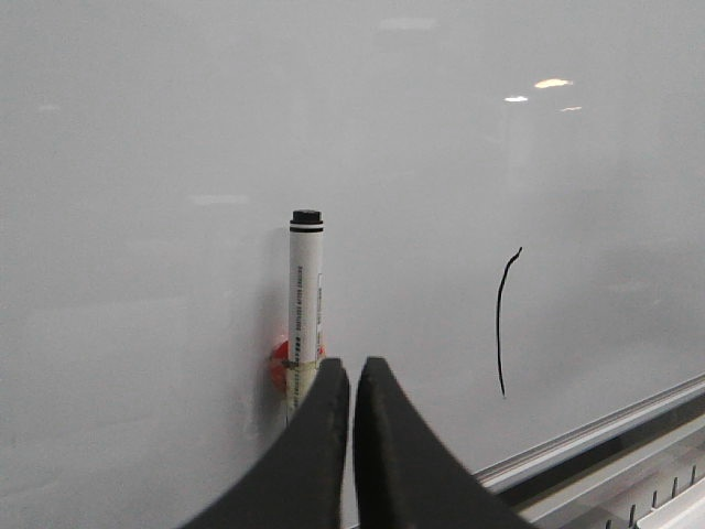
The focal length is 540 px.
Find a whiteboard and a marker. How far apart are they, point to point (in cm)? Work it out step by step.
Whiteboard: at (170, 127), depth ≈ 22.9 cm
Marker: at (306, 223), depth ≈ 23.9 cm
Difference across the image ≈ 6.9 cm
Depth difference = 23.9 − 22.9 = 1.0 cm
Total distance = √(difference across the image² + depth difference²) = √(6.9² + 1.0²) = 7.0 cm
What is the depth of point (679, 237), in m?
0.482
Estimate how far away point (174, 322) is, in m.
0.240
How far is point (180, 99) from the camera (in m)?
0.230
